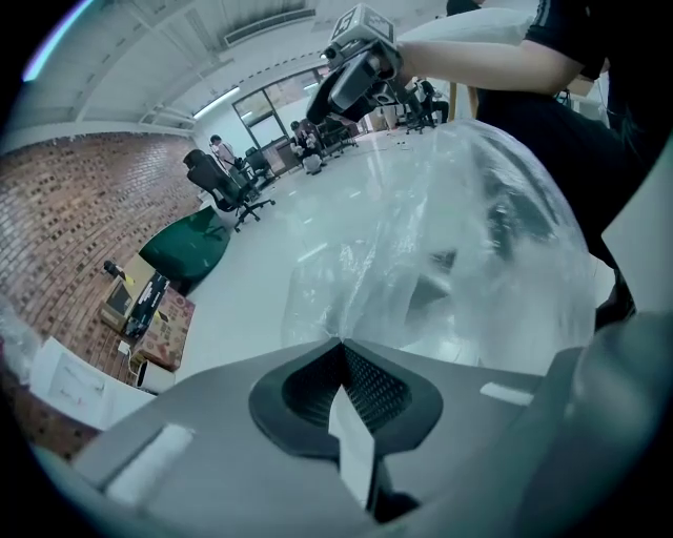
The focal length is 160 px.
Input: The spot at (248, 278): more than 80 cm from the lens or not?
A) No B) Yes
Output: B
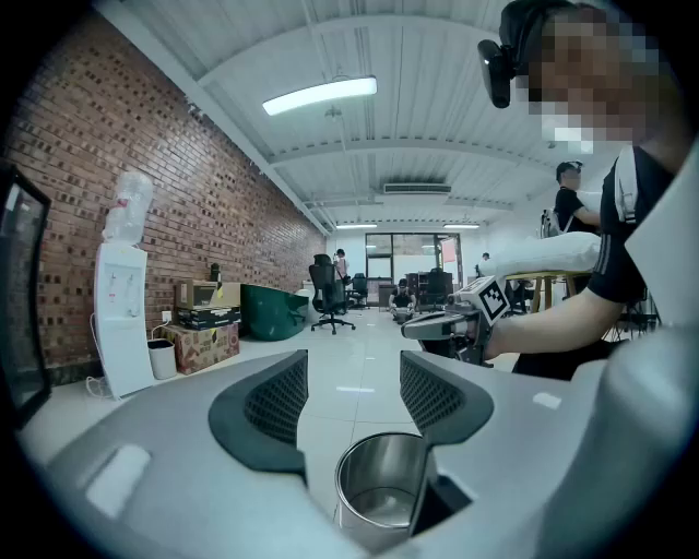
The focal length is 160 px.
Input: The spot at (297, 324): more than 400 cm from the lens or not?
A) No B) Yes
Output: A
